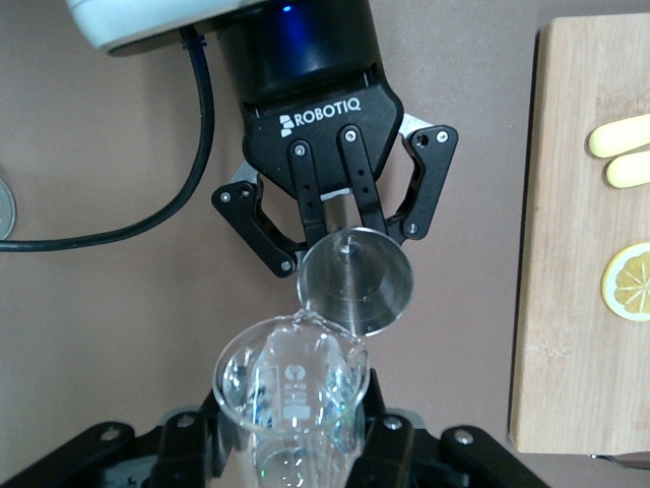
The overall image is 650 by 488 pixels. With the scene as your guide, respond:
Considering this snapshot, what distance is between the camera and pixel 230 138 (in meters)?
0.302

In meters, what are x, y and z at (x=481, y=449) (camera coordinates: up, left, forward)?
(-0.053, -0.040, 0.102)

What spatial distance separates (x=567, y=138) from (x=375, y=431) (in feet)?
0.847

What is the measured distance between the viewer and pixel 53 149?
0.310m

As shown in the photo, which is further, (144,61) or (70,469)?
(144,61)

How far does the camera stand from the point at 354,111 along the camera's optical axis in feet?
0.538

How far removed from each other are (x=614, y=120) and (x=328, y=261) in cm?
24.3

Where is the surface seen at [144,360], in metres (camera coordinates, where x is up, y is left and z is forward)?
(-0.100, 0.159, 0.341)

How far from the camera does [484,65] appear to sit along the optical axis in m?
0.283

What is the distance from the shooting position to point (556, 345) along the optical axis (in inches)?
11.92

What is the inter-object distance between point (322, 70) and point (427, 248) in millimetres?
192

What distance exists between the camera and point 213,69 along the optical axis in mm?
293

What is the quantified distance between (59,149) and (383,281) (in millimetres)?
292

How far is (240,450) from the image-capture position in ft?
0.458

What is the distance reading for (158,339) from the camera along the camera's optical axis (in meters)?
0.336

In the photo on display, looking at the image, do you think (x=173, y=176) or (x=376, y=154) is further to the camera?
(x=173, y=176)

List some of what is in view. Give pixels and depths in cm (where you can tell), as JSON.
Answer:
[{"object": "clear glass beaker", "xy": [288, 382]}, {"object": "small metal cone-shaped cup", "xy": [356, 280], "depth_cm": 16.9}]

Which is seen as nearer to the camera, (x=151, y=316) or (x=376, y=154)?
(x=376, y=154)
